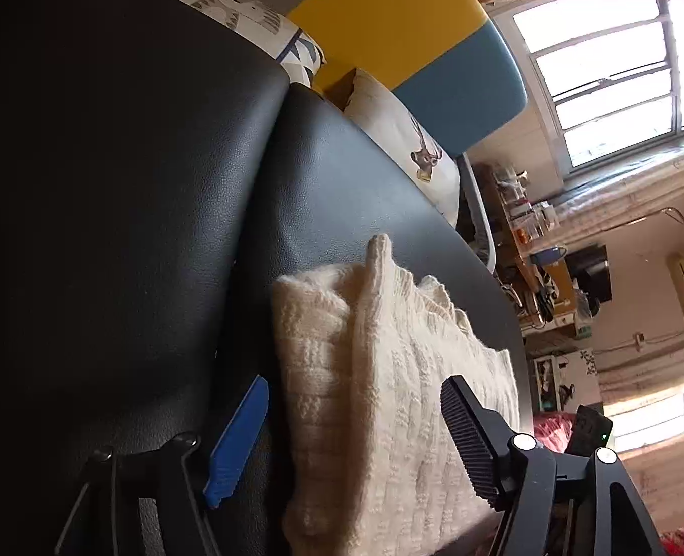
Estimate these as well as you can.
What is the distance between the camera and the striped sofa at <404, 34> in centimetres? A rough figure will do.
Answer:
64cm
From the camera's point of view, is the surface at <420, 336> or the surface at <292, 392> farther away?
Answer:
the surface at <420, 336>
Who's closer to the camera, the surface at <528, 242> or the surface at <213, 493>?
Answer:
the surface at <213, 493>
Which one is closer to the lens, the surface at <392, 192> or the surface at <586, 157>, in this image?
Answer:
the surface at <392, 192>
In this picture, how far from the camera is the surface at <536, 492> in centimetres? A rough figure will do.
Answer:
5cm
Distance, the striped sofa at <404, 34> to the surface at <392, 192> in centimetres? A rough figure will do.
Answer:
61cm
